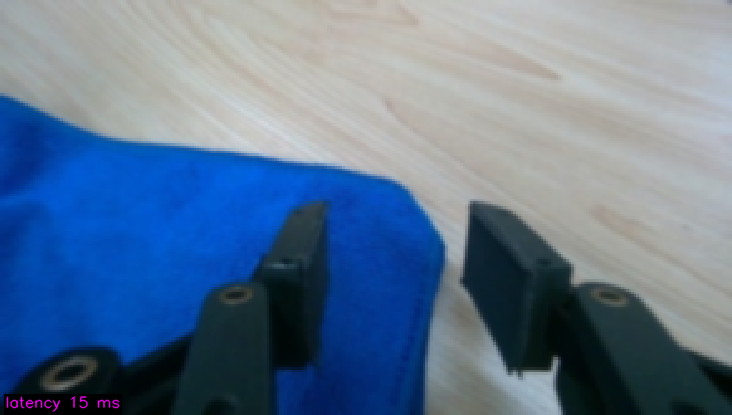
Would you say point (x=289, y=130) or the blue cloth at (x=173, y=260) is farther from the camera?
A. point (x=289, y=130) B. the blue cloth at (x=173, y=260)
A.
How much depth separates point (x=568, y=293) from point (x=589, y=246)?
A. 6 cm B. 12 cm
A.
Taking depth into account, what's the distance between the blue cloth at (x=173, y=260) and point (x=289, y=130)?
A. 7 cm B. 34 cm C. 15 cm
A.
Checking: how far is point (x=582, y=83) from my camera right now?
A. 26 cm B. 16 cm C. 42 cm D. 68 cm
B.
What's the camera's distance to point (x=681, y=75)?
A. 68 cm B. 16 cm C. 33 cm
B.
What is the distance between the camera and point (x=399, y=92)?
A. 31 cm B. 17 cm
B.
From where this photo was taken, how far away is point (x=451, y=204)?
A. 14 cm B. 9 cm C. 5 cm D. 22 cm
A.
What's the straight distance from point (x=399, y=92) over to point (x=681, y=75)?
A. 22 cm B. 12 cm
B.
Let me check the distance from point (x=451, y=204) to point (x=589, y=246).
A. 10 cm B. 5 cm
B.
